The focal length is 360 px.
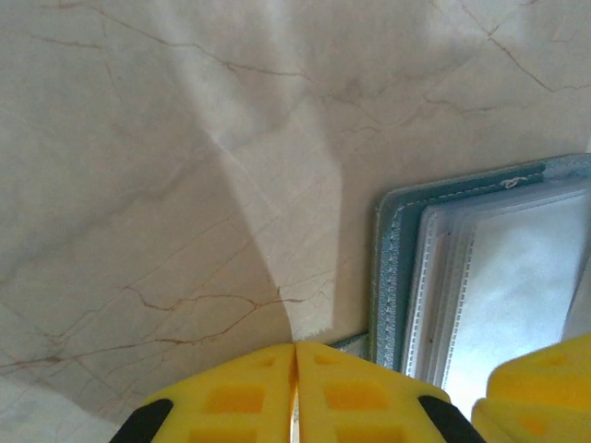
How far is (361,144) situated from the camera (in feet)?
0.260

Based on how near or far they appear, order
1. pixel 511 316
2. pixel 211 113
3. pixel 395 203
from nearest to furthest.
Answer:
1. pixel 211 113
2. pixel 395 203
3. pixel 511 316

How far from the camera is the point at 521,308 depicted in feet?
0.366

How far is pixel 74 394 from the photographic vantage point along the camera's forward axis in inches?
2.85

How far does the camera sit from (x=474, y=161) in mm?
95

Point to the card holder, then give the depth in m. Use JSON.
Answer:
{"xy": [392, 268], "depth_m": 0.091}

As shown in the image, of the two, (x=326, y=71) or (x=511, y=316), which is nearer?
(x=326, y=71)

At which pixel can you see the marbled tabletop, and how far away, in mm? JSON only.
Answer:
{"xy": [138, 138], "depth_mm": 61}

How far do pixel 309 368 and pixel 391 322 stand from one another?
0.109 feet

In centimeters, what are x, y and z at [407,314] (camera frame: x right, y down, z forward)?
(3.2, 2.5, 9.8)

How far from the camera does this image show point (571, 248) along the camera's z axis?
0.111 metres

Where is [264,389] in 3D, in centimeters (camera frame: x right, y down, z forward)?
(-0.5, 3.1, 6.8)

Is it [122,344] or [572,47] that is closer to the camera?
[122,344]

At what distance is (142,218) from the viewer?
0.066m

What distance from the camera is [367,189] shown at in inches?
3.32

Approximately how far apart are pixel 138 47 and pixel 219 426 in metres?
0.061

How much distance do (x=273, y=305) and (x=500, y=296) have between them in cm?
6.9

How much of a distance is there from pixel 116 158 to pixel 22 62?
18 mm

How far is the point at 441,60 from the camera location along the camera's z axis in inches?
3.15
